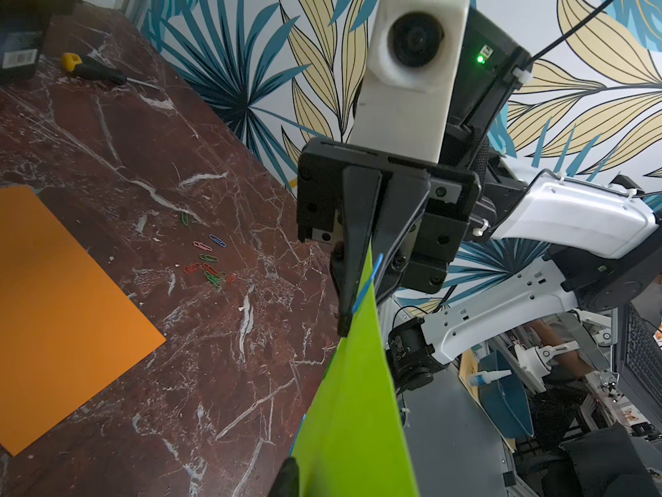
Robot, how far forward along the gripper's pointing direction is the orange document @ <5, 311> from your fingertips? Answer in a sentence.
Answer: I'd say 0.176 m.
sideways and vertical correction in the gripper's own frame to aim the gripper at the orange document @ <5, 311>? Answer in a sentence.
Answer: Move 0.282 m to the left and 0.056 m down.
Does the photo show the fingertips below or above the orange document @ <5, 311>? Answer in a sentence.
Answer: In the photo, the fingertips are below the orange document @ <5, 311>.
